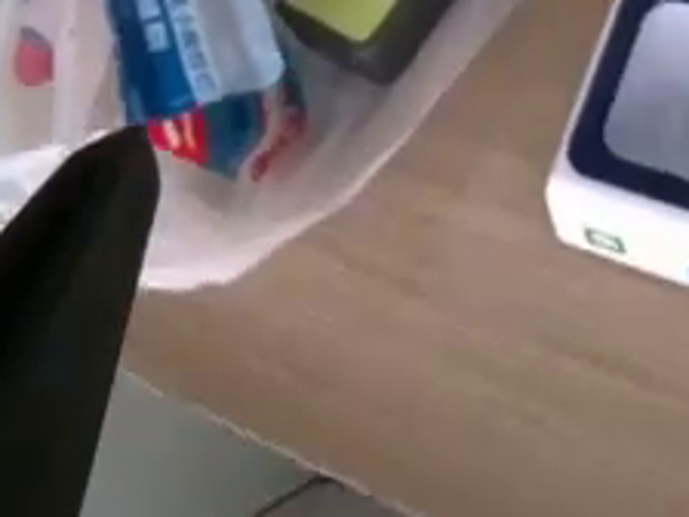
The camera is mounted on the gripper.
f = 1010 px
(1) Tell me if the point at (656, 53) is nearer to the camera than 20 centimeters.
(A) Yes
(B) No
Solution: B
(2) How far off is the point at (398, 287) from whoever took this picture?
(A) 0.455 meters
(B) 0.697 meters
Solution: A
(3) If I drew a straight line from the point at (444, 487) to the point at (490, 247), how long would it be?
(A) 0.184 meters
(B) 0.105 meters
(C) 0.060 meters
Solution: B
